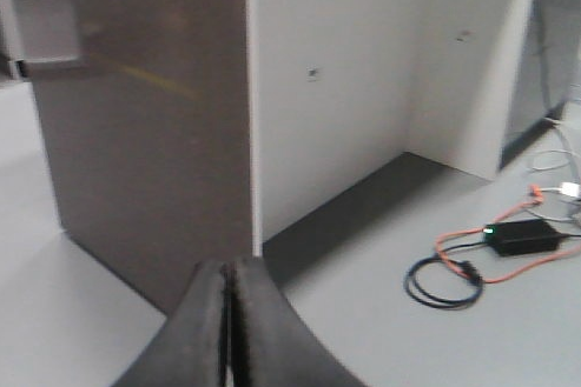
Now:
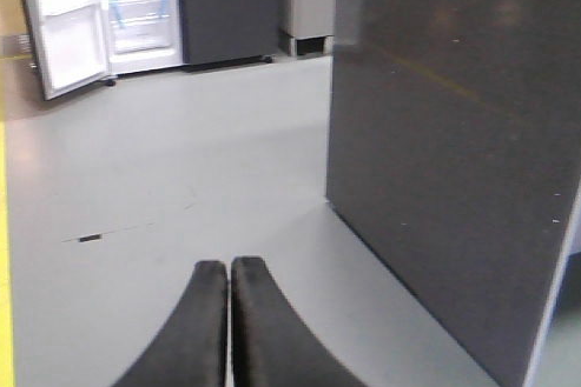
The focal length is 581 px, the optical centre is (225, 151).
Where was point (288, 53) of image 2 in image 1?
[10, 76]
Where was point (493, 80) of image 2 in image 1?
[168, 92]
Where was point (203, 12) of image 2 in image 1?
out of view
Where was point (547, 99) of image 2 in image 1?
[212, 104]
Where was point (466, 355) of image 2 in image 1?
hidden
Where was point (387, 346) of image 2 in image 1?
hidden
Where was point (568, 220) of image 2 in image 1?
[252, 210]
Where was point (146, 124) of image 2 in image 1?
out of view
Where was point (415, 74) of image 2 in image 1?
[106, 93]
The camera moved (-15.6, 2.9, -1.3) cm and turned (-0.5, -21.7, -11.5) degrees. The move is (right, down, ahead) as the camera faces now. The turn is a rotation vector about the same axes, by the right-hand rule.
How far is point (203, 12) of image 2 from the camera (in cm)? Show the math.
Match in image 1: out of view, so can't triangulate
Estimated depth: about 270.0 cm
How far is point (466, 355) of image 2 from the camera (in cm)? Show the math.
Match in image 1: hidden, so can't triangulate
Estimated depth: about 125.0 cm
